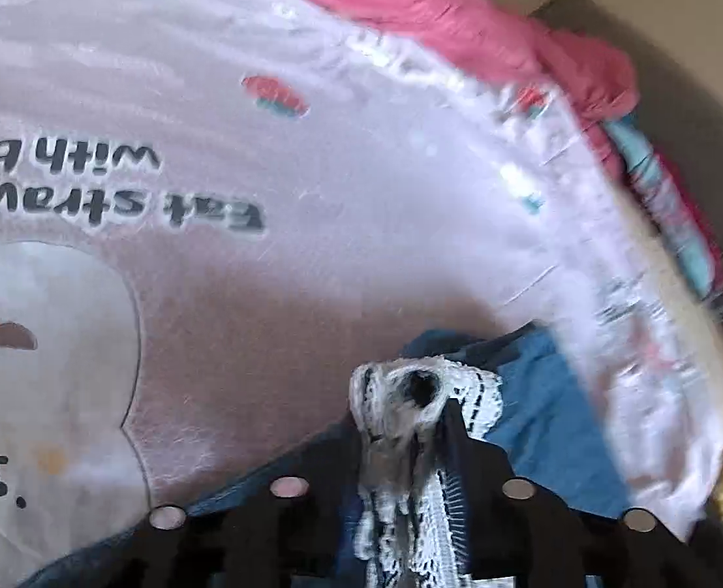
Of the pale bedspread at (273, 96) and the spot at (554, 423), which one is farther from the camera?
pale bedspread
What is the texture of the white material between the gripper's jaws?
It is lacy, with an openwork pattern of small holes.
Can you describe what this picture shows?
A dark gripper holds white lacy material next to blue fabric, above a pale pink printed cover with upside-down lettering and a cartoon figure, with a bright pink cloth near the top.
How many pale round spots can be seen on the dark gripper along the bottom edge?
There are four pale round spots on the gripper.
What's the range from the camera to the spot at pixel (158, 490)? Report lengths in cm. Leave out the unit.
10.6
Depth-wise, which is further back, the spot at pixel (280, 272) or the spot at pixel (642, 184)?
spot at pixel (642, 184)
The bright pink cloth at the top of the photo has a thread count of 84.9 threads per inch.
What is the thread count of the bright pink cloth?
84.9 threads per inch
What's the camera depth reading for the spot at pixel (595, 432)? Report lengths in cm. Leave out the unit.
22.0
